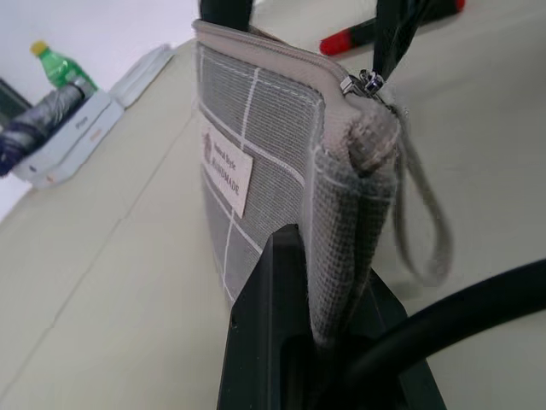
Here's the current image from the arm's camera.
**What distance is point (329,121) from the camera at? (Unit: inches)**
Approximately 2.6 inches.

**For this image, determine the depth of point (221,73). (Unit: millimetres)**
The camera is 134 millimetres from point (221,73).

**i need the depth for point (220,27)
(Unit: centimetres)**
13.6 centimetres from the camera.

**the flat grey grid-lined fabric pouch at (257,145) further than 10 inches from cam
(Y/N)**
N

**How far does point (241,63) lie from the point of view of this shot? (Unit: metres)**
About 0.116 metres.

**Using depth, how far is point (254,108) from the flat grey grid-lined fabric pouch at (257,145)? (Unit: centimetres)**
1.2 centimetres

